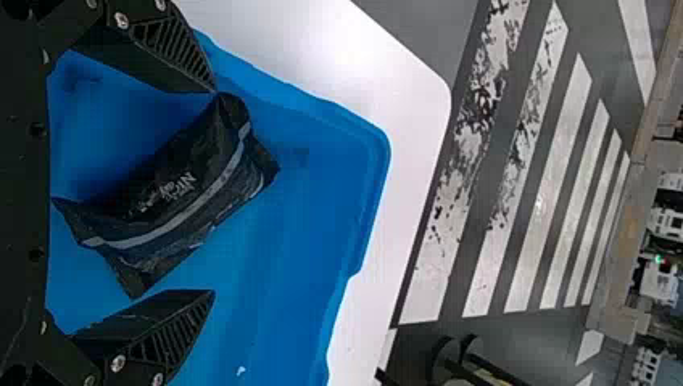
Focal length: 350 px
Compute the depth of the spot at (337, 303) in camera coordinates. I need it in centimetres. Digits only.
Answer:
29
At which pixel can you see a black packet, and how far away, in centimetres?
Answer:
(173, 190), 21cm
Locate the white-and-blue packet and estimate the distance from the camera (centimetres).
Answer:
not in frame
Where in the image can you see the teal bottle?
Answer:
teal bottle not found
